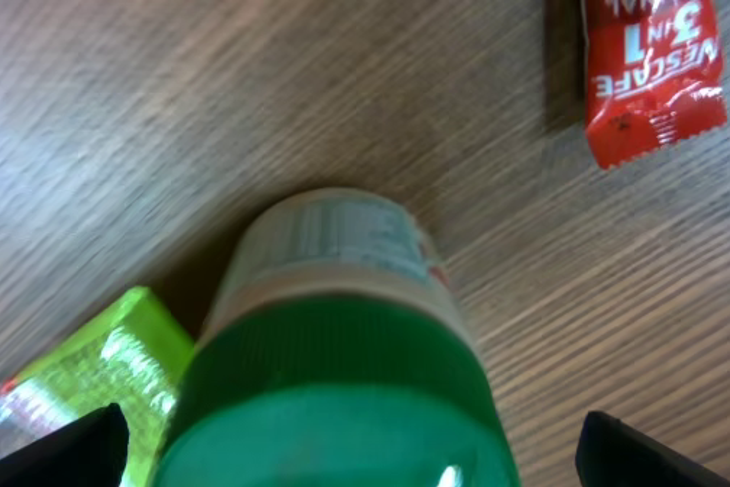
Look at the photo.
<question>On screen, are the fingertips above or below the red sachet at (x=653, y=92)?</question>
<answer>below</answer>
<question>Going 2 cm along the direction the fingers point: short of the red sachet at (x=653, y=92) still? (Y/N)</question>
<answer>Y</answer>
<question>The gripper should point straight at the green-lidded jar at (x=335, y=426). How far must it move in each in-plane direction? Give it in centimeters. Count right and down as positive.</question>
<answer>[0, -2]</answer>
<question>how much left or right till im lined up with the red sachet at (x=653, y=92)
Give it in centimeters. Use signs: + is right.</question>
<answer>8</answer>
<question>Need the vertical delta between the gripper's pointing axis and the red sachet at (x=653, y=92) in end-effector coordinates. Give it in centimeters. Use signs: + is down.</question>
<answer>-6</answer>
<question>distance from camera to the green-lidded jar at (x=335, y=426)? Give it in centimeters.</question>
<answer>7</answer>
